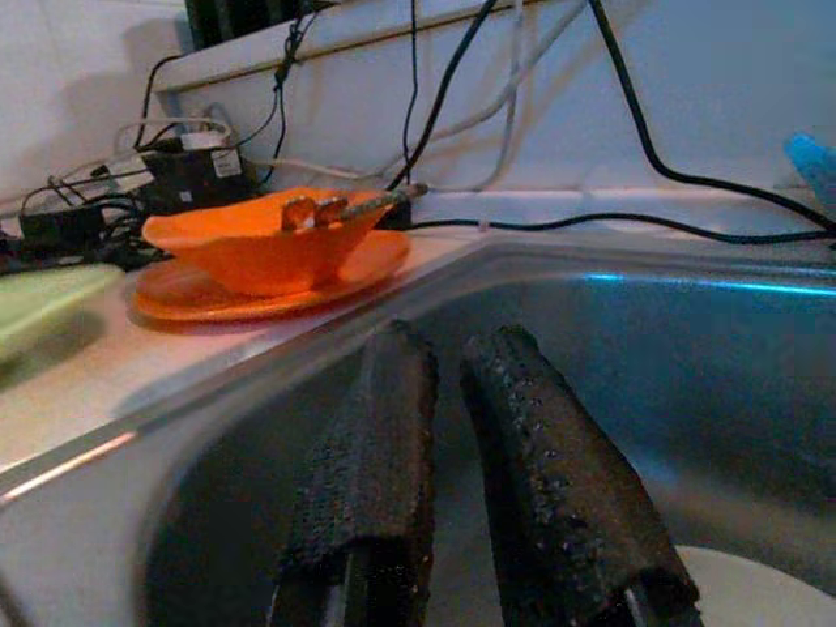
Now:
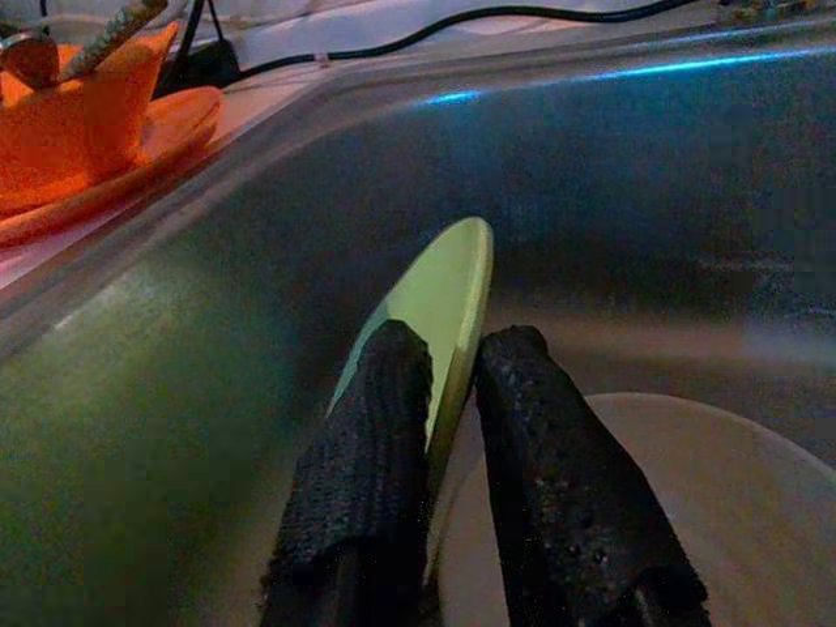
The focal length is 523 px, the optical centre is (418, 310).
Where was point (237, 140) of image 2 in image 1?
[422, 278]
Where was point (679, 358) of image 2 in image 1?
[770, 538]
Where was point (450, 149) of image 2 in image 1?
[585, 316]
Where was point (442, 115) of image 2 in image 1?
[584, 290]
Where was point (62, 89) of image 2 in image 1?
[329, 227]
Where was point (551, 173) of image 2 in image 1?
[668, 350]
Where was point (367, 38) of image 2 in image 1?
[524, 217]
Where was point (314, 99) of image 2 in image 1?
[480, 257]
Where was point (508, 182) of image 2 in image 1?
[630, 350]
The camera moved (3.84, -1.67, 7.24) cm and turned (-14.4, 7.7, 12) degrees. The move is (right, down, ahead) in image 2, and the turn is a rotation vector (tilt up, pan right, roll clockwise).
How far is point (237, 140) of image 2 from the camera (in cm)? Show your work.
Match in image 1: (422, 278)
Lens distortion: small
With the camera's turn undone = (422, 278) rotated by (14.4, -7.7, -12) degrees = (328, 148)
Shift in x = 328 - 237 = 91 px
Pixels from centre = 328 - 418 = -90 px
Depth = (focal length * move right - pixels from centre * move ahead) / shift = (523 * 3.84 - (-90) * 7.24) / 91 = (2008.32 - (-651.6)) / 91 = 2659.92 / 91 = 29.2 cm
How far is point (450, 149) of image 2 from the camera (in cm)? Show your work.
Match in image 1: (585, 316)
Lens distortion: small
With the camera's turn undone = (585, 316) rotated by (14.4, -7.7, -12) degrees = (499, 157)
Shift in x = 499 - 450 = 49 px
Pixels from centre = 499 - 418 = 81 px
Depth = (focal length * move right - pixels from centre * move ahead) / shift = (523 * 3.84 - 81 * 7.24) / 49 = (2008.32 - 586.44) / 49 = 1421.88 / 49 = 29.0 cm
